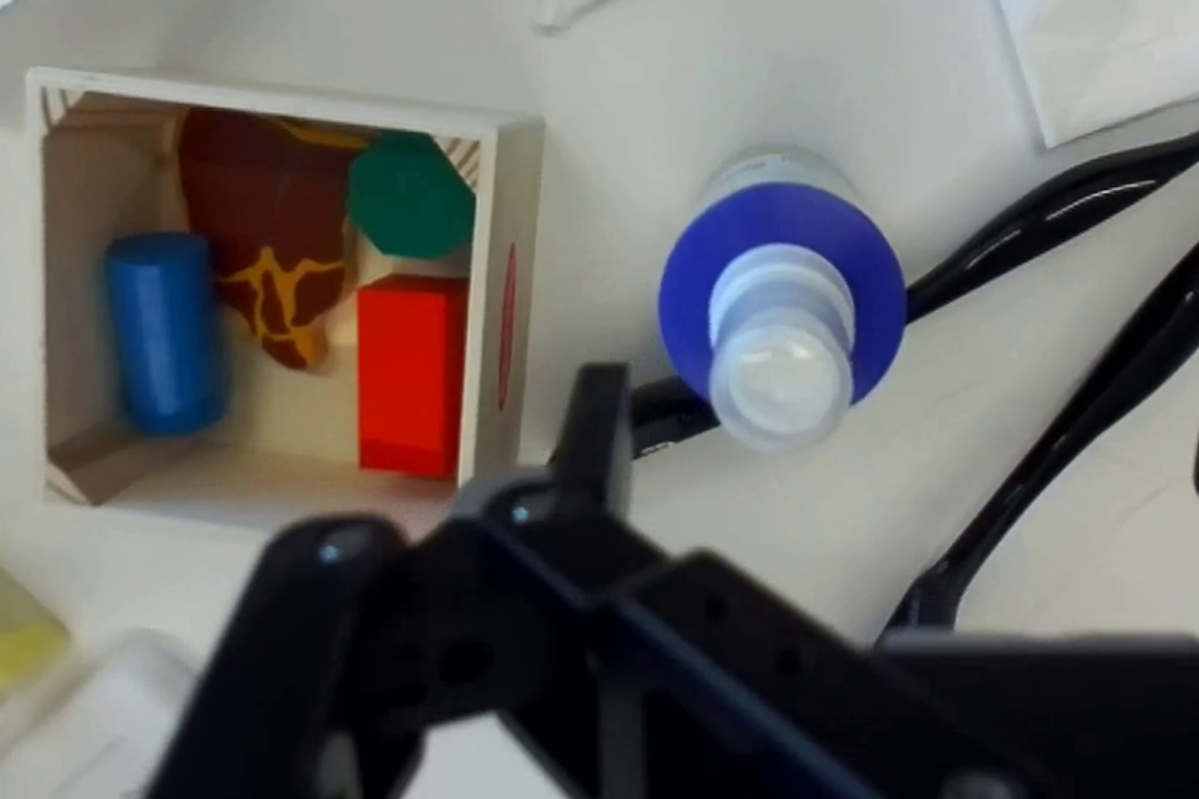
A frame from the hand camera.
**Question:** With the photo rotated by two full turns, is the red block at column 410, row 375 to the left or right of the blue cylinder at column 166, row 334?
**Answer:** right

**Question:** Along the camera's left-right direction, which way would the blue cylinder at column 166, row 334 have to move to get farther from the red block at column 410, row 375: left or right?
**Answer:** left

